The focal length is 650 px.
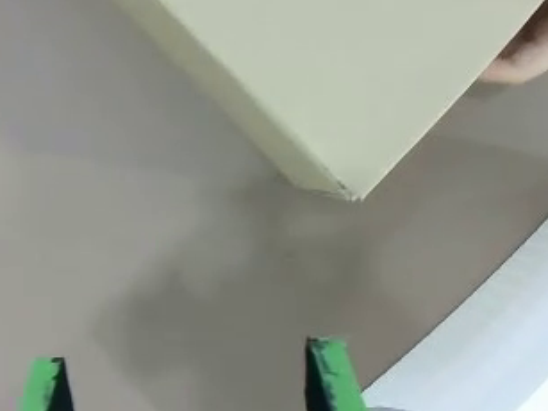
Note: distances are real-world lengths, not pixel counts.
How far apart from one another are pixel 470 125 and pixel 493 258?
0.293 ft

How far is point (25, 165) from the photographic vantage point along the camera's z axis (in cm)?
36.2

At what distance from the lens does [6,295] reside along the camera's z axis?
1.204ft

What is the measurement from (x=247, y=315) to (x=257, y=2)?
20.3cm

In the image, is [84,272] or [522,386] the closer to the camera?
[522,386]

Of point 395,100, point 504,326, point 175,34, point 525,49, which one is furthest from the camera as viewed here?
point 504,326

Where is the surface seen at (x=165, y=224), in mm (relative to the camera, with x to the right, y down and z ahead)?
(-64, 11, 380)

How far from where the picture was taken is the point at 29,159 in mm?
363

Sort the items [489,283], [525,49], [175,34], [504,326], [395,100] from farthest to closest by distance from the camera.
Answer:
[489,283], [504,326], [525,49], [175,34], [395,100]

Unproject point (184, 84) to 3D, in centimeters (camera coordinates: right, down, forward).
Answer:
(-5.2, -7.1, 37.4)

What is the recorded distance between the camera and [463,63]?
274 mm

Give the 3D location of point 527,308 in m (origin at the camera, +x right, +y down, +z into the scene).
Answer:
(0.145, 0.059, 0.348)

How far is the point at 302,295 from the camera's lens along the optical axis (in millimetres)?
398

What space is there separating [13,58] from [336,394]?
31.5cm

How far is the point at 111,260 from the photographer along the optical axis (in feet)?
1.234

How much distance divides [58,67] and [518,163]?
0.995ft

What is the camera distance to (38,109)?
0.361m

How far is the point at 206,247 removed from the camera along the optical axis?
0.385m

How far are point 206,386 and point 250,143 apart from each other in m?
0.153

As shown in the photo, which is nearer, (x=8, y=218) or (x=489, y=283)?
(x=8, y=218)

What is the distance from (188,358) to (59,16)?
0.729 feet

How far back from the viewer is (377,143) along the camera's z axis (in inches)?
10.69

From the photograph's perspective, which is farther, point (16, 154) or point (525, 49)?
point (16, 154)
